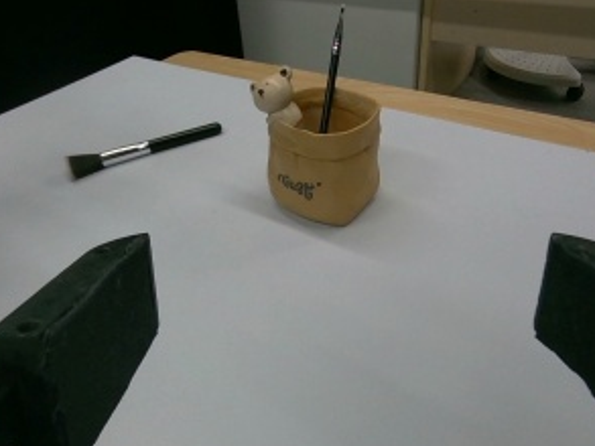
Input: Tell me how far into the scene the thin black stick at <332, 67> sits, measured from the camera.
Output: Approximately 12.6in.
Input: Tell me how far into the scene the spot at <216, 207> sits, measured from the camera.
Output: Approximately 14.0in.
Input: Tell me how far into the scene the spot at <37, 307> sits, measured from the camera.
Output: Approximately 2.6in.
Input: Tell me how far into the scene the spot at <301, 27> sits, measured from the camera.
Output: Approximately 63.5in.
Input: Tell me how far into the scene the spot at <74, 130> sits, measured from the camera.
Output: Approximately 19.3in.
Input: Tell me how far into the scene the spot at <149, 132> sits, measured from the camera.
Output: Approximately 18.4in.
